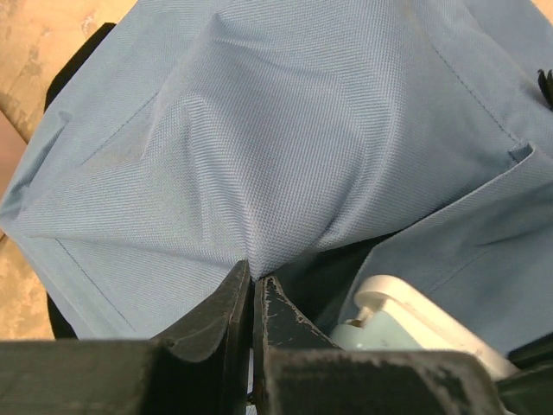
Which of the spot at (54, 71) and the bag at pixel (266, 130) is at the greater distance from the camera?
spot at (54, 71)
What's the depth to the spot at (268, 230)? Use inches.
5.3
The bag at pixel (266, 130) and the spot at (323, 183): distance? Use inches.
1.2
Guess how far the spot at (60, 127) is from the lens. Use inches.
8.4
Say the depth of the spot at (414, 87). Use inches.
5.7
